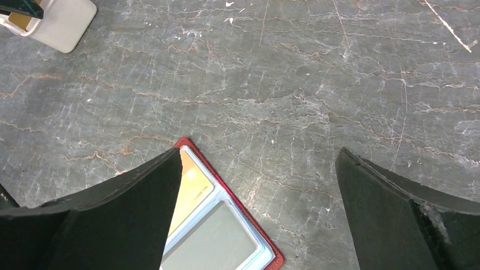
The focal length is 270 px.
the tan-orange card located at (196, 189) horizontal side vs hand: left
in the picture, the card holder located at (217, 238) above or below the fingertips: below
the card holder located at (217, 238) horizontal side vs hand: left
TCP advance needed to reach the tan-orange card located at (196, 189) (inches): 1.3
